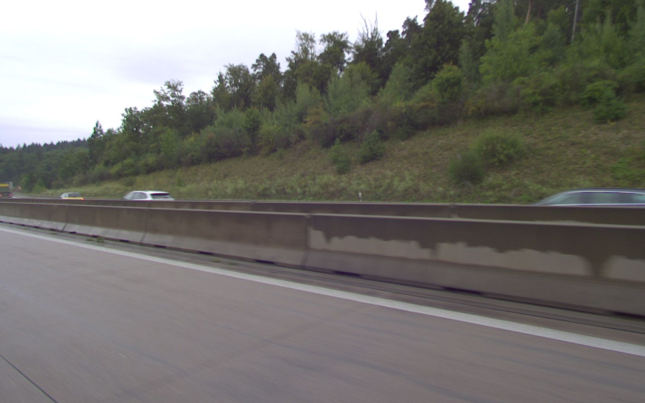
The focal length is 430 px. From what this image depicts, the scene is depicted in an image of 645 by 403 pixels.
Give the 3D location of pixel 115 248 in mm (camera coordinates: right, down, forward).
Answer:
(-5739, 1259, 11577)

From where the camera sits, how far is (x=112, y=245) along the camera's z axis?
11966 mm

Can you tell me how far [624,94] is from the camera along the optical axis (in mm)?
31607

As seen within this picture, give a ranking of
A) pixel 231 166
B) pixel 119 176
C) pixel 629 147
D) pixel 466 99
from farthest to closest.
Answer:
pixel 119 176
pixel 231 166
pixel 466 99
pixel 629 147

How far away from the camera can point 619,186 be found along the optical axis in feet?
81.4

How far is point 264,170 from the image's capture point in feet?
156

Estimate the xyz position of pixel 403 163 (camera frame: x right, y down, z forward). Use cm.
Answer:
(667, -312, 3594)

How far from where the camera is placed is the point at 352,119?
4358cm

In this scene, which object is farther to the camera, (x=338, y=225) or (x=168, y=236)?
(x=168, y=236)

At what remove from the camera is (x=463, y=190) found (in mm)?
29780

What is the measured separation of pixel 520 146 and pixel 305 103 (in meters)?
41.3

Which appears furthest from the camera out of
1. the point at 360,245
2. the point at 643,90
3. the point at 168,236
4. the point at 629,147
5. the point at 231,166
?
the point at 231,166

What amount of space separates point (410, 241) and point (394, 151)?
3231cm

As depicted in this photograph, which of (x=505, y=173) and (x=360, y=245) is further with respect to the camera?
(x=505, y=173)

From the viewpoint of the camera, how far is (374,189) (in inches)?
1352

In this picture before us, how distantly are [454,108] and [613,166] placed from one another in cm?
1431

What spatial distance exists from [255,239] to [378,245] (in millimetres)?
2970

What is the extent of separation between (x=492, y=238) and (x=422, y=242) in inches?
41.4

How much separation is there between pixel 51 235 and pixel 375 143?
28.1 meters

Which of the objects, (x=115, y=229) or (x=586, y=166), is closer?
(x=115, y=229)

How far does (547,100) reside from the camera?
112 feet

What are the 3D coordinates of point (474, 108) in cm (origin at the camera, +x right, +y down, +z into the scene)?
(1265, -753, 3628)

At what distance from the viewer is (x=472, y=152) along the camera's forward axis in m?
31.4
